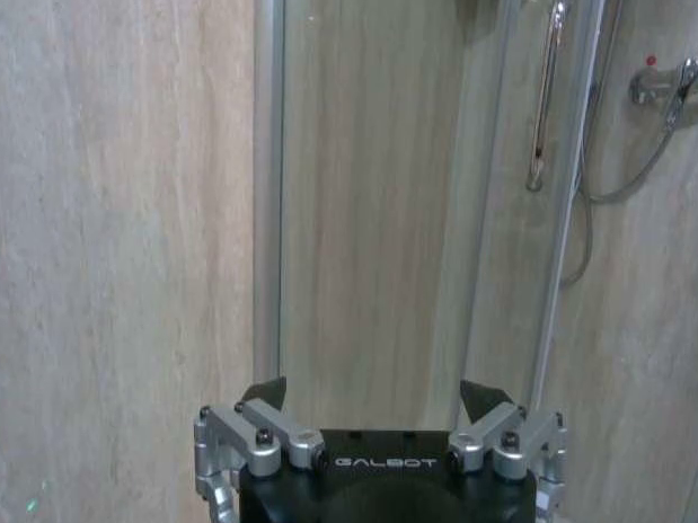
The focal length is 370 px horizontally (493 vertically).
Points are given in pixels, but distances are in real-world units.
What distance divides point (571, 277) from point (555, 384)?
0.796ft

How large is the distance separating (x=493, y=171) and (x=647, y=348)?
0.83 metres

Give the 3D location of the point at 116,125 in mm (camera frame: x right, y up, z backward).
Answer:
(-280, 123, -443)

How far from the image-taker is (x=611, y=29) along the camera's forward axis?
2.992 feet

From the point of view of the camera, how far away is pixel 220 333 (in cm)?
60.1

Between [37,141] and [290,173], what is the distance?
1.041 ft

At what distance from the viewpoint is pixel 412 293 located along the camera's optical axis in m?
1.06

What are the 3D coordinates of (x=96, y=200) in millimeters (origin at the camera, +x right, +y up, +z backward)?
(-302, 55, -440)

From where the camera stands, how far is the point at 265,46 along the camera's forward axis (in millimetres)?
560

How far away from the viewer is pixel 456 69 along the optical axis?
1.10 metres

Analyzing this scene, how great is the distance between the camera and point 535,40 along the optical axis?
0.38 meters

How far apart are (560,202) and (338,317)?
0.40 meters

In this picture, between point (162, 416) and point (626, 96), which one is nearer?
point (162, 416)

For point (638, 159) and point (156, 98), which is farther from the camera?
point (638, 159)

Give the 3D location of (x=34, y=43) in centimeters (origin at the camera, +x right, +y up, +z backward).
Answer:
(-32.0, 16.7, -37.8)

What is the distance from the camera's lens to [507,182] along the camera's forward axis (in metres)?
0.40

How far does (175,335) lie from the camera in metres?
0.54

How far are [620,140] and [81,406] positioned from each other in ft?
3.94

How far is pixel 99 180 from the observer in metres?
0.44

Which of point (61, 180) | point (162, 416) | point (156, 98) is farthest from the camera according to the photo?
point (162, 416)

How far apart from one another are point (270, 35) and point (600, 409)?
1.08 meters

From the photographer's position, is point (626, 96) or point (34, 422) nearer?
point (34, 422)

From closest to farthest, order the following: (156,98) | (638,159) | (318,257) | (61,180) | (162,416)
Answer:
(61,180) → (156,98) → (162,416) → (318,257) → (638,159)
